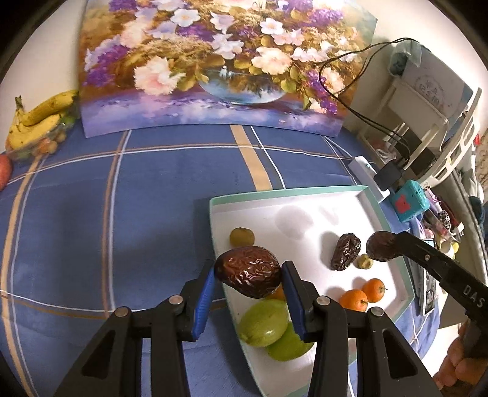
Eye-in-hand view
[request] Is the large wrinkled brown date near 249,279 wider than what fits between fingers that open to 0.023 m?
[reply] yes
[request] which way must the blue checked cloth near 122,214 travel sideways to end up centred in the photo?
[reply] right
[request] Getting the blue checked cloth near 122,214 to the large wrinkled brown date near 249,279 means moving it which way on screen, right or left?
[reply] right
[request] Given the location of the flower painting near 213,67, what camera-frame translation (left/right, up/down, forward/back) would bring the blue checked cloth near 122,214 to it?
[reply] 0.094 m right, then 0.246 m up, then 0.051 m forward
